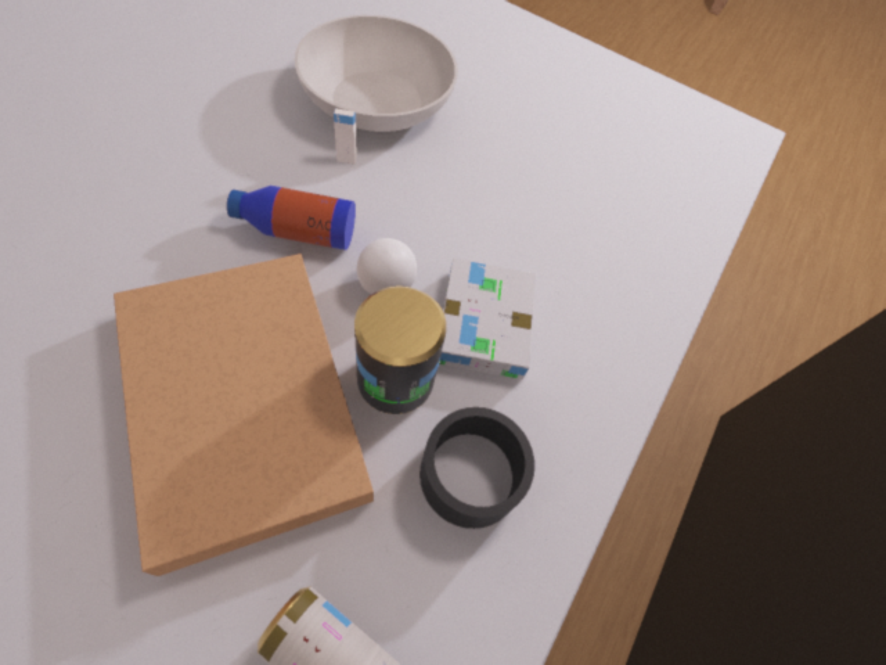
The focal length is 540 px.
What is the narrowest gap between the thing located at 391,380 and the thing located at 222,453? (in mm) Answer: Around 17 mm
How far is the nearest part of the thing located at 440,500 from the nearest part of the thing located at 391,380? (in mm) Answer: Around 32 mm
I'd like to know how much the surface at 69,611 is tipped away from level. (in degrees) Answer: Around 0°
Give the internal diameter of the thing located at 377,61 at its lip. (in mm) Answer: Around 196 mm
